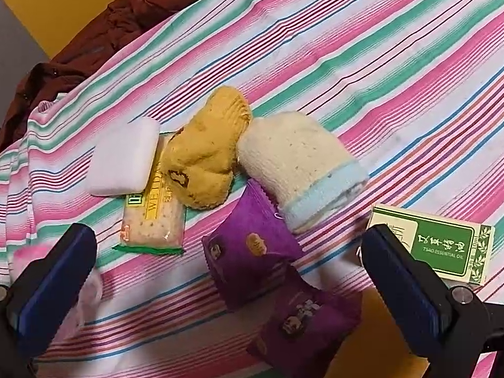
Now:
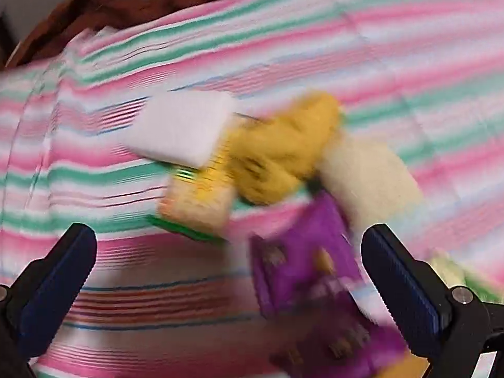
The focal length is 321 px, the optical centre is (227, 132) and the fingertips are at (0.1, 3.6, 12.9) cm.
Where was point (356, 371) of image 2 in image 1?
[313, 345]
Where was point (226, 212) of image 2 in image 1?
[176, 223]
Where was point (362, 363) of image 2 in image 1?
[316, 336]
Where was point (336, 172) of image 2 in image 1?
[251, 158]
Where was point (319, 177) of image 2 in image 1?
[243, 167]
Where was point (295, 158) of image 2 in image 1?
[210, 156]
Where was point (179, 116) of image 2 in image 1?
[117, 152]
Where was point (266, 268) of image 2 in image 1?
[214, 264]
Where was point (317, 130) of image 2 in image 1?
[219, 123]
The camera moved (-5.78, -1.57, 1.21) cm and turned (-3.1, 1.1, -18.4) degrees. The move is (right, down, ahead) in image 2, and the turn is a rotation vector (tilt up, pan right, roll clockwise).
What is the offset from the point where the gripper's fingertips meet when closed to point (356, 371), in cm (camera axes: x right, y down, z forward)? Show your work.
In image 1: (313, 345)
Lens distortion: too large to triangulate
Depth ≈ 11.5 cm
Right of the camera ≈ 6.3 cm
Down from the camera ≈ 11.8 cm
Offset = (right, down, depth) - fingertips = (6.3, 11.8, 11.5) - (0.1, 3.6, 12.9) = (6.2, 8.2, -1.4) cm
Between the fingers? no
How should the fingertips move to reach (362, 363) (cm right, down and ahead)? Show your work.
In image 1: (316, 336)
Lens distortion: too large to triangulate
Depth ≈ 11.6 cm
Right of the camera ≈ 6.6 cm
Down from the camera ≈ 11.4 cm
Offset = (right, down, depth) - fingertips = (6.6, 11.4, 11.6) - (0.1, 3.6, 12.9) = (6.5, 7.8, -1.3) cm
Between the fingers? no
